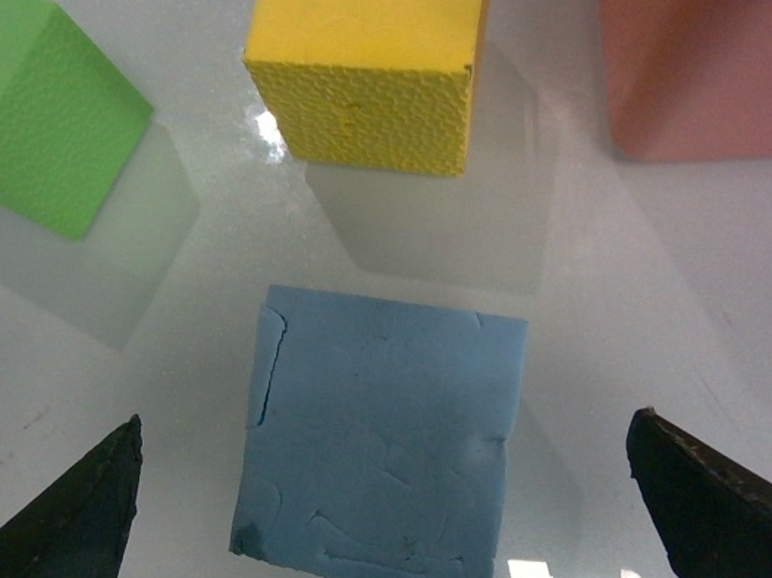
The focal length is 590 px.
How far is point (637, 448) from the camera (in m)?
0.099
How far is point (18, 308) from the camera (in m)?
0.234
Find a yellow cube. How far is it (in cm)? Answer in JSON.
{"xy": [364, 41], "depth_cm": 15.3}
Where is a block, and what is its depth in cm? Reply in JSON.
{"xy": [385, 401], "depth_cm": 12.4}
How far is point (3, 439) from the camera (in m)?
0.224
